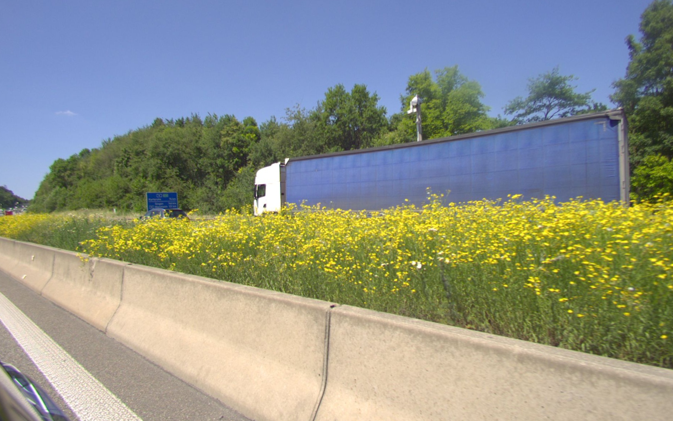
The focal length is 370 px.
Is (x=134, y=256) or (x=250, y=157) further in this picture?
(x=250, y=157)

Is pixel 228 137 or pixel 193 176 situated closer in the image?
pixel 228 137

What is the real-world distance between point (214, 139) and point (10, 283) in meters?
57.7

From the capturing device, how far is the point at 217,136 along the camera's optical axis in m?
62.8

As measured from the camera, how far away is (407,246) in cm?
301

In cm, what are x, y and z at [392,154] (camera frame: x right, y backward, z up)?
(221, -1476, 216)

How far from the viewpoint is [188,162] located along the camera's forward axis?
7213 centimetres

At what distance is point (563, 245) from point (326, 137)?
48.4 meters

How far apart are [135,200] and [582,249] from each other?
7969 cm

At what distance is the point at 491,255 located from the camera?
7.98 ft

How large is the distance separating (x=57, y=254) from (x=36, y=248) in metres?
1.89

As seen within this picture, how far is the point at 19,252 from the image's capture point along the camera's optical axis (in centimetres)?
910

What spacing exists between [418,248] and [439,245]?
0.64ft

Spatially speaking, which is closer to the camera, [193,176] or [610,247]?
[610,247]

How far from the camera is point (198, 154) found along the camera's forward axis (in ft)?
240

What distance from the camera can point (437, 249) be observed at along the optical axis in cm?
269

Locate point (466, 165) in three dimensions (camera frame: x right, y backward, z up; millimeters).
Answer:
(4473, -12846, 1517)

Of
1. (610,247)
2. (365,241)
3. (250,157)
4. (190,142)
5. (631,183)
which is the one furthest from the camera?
(190,142)

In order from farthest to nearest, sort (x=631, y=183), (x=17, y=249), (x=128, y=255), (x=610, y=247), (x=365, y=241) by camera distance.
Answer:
(x=631, y=183) > (x=17, y=249) > (x=128, y=255) > (x=365, y=241) > (x=610, y=247)

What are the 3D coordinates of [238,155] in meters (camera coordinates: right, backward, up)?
(-16.37, -61.32, 8.95)

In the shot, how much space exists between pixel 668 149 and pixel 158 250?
39.1 feet

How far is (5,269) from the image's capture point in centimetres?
946

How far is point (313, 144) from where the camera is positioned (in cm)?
4853
